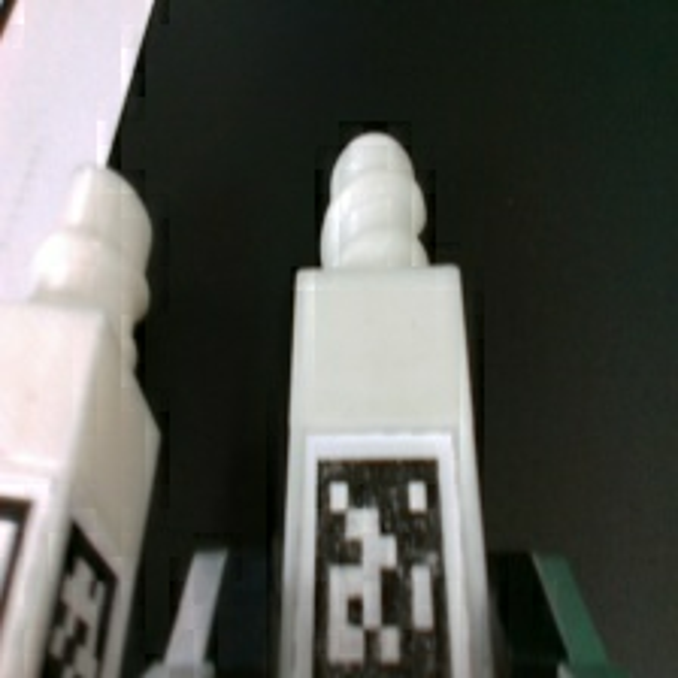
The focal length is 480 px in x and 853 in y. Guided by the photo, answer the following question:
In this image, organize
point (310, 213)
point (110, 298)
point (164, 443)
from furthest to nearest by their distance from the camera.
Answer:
point (310, 213), point (164, 443), point (110, 298)

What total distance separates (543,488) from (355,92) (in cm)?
8.8

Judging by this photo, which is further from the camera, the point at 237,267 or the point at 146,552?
the point at 237,267

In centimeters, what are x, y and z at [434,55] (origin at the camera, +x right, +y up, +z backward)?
(3.0, 5.2, -16.0)

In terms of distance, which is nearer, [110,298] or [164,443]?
[110,298]

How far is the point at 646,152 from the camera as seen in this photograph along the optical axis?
0.476 ft

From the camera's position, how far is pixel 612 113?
150 mm

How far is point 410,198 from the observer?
0.094 metres

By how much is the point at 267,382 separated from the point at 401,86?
7.2 centimetres

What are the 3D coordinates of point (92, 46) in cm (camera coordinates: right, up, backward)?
(-8.5, 5.5, -16.3)

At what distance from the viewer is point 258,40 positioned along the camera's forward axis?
16.3cm

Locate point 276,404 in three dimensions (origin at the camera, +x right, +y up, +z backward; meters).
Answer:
(-0.017, -0.010, -0.121)

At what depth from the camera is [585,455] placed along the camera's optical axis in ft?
0.379

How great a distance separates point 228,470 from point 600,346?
3.80 inches

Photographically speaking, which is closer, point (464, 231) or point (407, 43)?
point (464, 231)

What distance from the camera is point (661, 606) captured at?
0.343ft

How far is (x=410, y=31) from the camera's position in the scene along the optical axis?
0.536ft

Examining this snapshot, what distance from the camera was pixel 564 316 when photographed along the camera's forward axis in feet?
0.418

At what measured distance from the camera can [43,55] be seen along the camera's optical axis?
0.530 ft

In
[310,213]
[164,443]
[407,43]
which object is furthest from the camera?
[407,43]

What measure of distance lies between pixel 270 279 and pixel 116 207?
0.046 meters

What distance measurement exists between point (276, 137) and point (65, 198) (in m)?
0.063

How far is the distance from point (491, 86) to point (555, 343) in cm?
5.6
